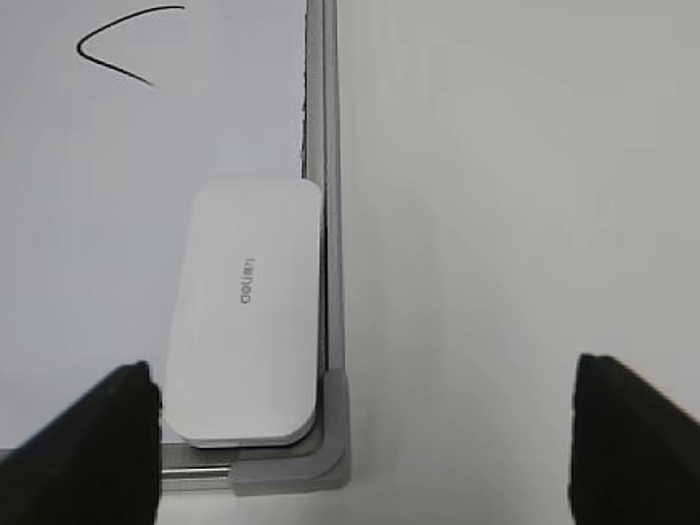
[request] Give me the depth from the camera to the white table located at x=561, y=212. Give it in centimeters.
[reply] Around 39.6 centimeters.
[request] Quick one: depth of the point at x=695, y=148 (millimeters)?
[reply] About 418 millimeters from the camera.
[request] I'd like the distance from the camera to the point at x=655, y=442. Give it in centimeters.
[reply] Maybe 9.2 centimeters.
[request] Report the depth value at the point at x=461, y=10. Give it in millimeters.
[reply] The depth is 484 millimeters.
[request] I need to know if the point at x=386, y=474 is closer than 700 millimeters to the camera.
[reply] Yes.
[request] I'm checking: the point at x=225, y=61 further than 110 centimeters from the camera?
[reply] No.
